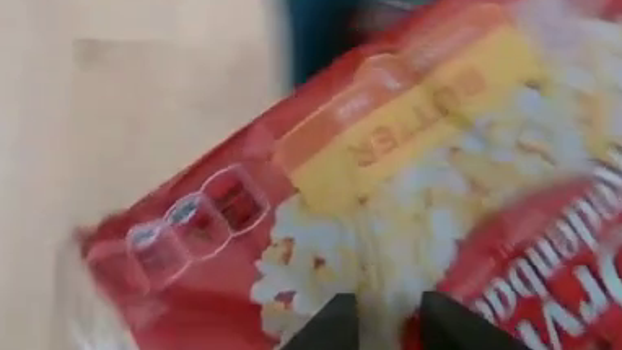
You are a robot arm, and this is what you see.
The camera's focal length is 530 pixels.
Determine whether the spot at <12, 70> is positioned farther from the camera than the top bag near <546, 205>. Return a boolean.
true
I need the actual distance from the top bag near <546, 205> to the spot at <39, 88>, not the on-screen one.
approx. 18.4 centimetres
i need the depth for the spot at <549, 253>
approx. 10.1 centimetres
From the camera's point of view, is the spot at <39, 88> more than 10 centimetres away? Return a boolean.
true
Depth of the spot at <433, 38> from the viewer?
approx. 11.3 centimetres
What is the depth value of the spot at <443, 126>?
approx. 10.9 centimetres
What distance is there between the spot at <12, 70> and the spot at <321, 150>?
approx. 15.4 centimetres
